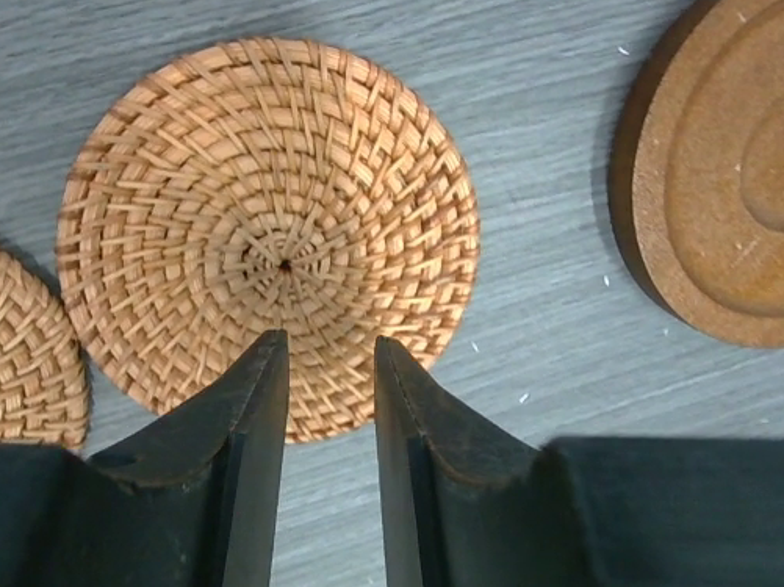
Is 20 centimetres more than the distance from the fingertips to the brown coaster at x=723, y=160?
yes

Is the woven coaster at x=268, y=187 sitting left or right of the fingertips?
left

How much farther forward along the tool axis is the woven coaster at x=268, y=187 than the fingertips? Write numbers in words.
three centimetres

